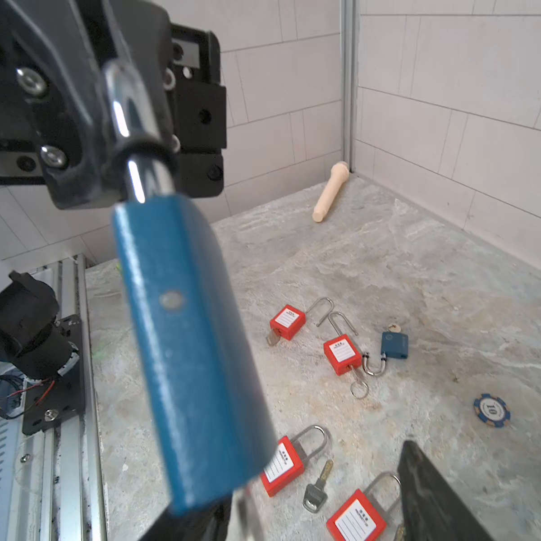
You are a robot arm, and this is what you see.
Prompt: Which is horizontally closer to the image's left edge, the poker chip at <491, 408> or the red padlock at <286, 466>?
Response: the red padlock

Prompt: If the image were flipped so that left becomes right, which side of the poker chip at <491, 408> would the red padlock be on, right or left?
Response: right

